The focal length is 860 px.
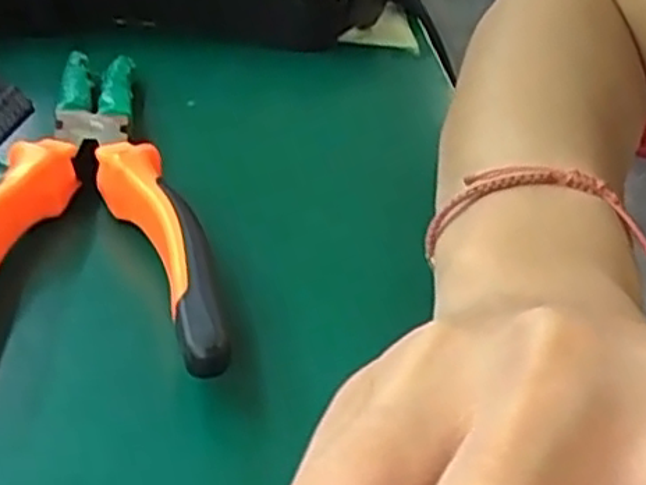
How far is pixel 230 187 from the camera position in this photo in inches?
16.79

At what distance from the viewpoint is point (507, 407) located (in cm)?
13.5

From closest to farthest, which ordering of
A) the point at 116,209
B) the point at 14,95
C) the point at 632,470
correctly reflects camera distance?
the point at 632,470 < the point at 116,209 < the point at 14,95

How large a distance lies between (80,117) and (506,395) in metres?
0.213

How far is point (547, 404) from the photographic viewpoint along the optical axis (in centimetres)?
13.4

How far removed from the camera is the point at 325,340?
53.2 centimetres

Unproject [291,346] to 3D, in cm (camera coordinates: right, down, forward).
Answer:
(-1.9, 6.3, 51.9)

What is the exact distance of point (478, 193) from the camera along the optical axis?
0.252 metres

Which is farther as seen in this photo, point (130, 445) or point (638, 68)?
point (638, 68)

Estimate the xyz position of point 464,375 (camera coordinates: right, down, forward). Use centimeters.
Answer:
(2.4, 2.3, 14.6)

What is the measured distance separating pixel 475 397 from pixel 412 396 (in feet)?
0.034

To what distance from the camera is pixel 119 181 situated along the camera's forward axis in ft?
0.875

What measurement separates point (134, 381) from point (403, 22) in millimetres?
304

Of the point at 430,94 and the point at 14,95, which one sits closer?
the point at 14,95

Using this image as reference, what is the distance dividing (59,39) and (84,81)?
0.081 meters

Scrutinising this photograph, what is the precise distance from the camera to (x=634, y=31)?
1.079 ft

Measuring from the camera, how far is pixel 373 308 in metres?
0.541

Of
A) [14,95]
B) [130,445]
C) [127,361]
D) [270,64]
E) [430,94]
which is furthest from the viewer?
[430,94]

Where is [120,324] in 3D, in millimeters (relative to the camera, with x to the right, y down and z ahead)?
(-60, 24, 250)

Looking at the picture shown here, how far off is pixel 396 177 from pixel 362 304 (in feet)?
0.290

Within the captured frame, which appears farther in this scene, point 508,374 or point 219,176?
point 219,176

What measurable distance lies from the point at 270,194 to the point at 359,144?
0.055m

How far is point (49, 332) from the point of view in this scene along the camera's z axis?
0.773ft
